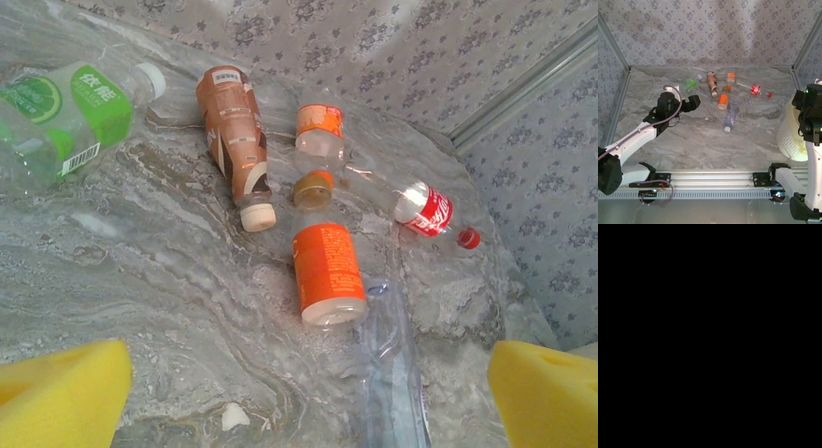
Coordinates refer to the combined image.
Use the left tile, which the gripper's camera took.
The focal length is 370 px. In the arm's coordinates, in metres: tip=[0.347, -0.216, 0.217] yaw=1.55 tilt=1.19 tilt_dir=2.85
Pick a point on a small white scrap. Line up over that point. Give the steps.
Small white scrap: pixel (231, 414)
Going straight down, the gripper lands at: (131, 445)
Offset right in the picture: about 0.065 m
Offset up in the picture: about 0.024 m
Picture right, in the arm's axes = (cos(yaw), sin(yaw)) = (cos(1.55), sin(1.55)) = (0.021, 1.000)
Picture up, in the arm's axes = (-sin(yaw), cos(yaw)) = (-1.000, 0.021)
Move = offset right * picture right + offset up * picture up = 0.065 * (0.021, 1.000) + 0.024 * (-1.000, 0.021) = (-0.023, 0.066) m
Goal = tip + move = (0.347, -0.216) + (-0.023, 0.066) = (0.324, -0.150) m
Distance to move = sqrt((-0.023)^2 + 0.066^2) = 0.070 m
Lined up to begin with (within 0.02 m)? 0.070 >= 0.02, so no
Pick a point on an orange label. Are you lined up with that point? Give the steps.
Orange label: pixel (320, 128)
Going straight down, the gripper lands at: (131, 445)
Offset right in the picture: about 0.110 m
Offset up in the picture: about 0.324 m
Picture right, in the arm's axes = (cos(yaw), sin(yaw)) = (cos(1.55), sin(1.55)) = (0.021, 1.000)
Picture up, in the arm's axes = (-sin(yaw), cos(yaw)) = (-1.000, 0.021)
Move = offset right * picture right + offset up * picture up = 0.110 * (0.021, 1.000) + 0.324 * (-1.000, 0.021) = (-0.322, 0.117) m
Goal = tip + move = (0.347, -0.216) + (-0.322, 0.117) = (0.025, -0.099) m
Distance to move = sqrt((-0.322)^2 + 0.117^2) = 0.343 m
Lined up (within 0.02 m)? 0.343 >= 0.02, so no
